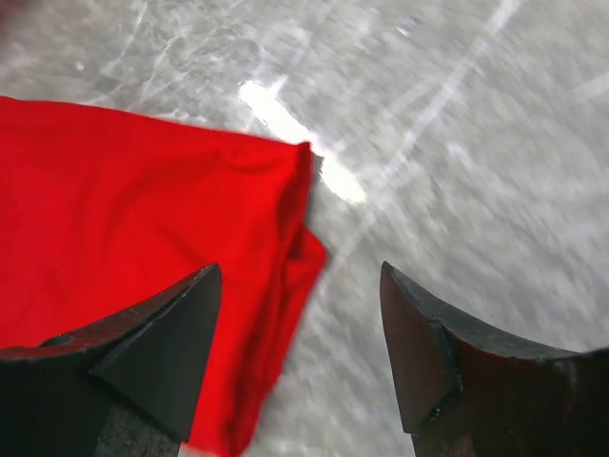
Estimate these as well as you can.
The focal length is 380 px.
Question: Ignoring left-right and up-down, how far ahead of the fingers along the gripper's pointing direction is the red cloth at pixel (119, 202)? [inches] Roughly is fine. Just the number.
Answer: 4

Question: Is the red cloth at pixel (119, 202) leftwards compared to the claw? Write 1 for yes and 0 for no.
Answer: 1

